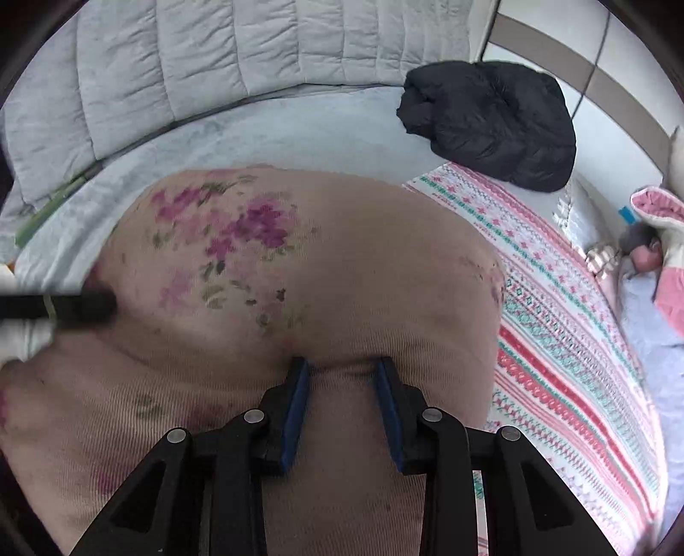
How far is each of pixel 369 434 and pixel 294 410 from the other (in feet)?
0.12

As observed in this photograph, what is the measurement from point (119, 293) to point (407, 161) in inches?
18.76

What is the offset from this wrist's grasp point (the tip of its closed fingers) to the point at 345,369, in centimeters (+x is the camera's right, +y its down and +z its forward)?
(0.1, -0.2, -1.0)

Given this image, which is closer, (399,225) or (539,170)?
(399,225)

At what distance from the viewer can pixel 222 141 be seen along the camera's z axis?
0.35m

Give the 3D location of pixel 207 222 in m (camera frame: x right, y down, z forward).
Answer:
(-0.082, -0.045, 0.144)

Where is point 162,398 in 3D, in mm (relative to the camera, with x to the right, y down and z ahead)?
(-83, 49, 96)

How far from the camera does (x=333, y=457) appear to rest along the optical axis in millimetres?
93

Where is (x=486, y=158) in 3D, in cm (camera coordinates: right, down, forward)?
(26.3, -24.5, 37.7)

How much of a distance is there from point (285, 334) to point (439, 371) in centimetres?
7.6

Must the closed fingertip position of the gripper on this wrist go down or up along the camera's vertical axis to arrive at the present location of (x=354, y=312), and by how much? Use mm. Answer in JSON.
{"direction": "up", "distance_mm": 28}

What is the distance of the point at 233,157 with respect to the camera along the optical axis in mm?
358

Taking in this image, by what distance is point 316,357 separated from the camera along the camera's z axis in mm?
122

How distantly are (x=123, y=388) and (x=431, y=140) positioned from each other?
627mm

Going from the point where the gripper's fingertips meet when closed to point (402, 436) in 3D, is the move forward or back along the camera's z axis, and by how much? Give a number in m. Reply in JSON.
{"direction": "back", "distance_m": 0.058}

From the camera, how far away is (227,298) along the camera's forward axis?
0.13 metres

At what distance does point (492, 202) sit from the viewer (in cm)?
41.1

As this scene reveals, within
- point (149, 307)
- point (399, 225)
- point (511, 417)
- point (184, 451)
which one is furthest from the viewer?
point (511, 417)

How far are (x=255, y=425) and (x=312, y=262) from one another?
0.298 ft

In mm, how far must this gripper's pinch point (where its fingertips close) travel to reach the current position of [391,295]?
44

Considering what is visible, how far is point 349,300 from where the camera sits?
13.4 centimetres

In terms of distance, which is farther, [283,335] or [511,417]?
[511,417]

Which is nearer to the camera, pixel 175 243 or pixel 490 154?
pixel 175 243

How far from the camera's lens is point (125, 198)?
256mm

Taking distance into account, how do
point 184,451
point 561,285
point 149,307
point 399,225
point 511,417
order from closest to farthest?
point 184,451, point 149,307, point 399,225, point 511,417, point 561,285

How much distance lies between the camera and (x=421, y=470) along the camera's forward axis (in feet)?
0.21

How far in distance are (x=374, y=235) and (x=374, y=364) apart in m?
0.08
